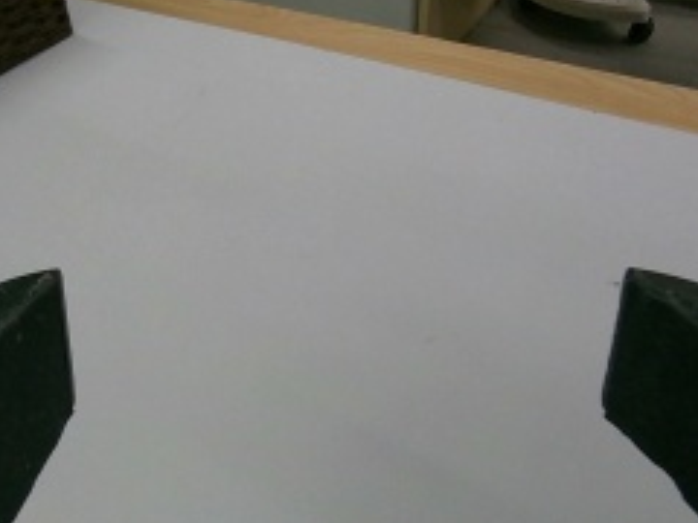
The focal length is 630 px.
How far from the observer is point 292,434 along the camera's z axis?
24.8 cm

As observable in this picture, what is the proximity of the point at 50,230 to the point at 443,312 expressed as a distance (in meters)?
0.22

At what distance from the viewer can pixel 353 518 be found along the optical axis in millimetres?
223

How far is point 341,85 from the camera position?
0.44 metres

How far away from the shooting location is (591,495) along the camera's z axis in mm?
231

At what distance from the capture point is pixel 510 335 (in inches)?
11.14

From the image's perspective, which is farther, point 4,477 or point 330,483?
point 330,483

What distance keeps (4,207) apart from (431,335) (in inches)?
10.14

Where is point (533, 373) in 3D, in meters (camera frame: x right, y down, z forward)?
(0.075, 0.046, 0.269)

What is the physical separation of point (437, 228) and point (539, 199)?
60 mm

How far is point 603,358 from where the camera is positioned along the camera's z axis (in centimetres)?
27.4

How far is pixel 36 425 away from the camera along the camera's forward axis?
8.1cm

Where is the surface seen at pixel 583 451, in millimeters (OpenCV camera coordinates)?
(85, 70, 243)

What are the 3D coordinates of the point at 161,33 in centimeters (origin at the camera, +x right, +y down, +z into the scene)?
(-15.9, -19.3, 51.9)

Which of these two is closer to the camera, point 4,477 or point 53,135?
point 4,477

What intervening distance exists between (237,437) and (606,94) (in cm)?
35.7

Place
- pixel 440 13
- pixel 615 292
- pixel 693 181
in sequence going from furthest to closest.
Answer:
pixel 440 13, pixel 693 181, pixel 615 292

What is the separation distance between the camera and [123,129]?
413 mm

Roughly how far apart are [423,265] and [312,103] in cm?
16.9

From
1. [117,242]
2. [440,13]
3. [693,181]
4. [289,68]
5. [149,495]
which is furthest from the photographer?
[440,13]

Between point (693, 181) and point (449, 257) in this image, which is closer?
point (449, 257)

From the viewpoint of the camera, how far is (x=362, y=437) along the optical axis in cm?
24.7

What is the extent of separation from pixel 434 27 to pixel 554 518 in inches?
56.69
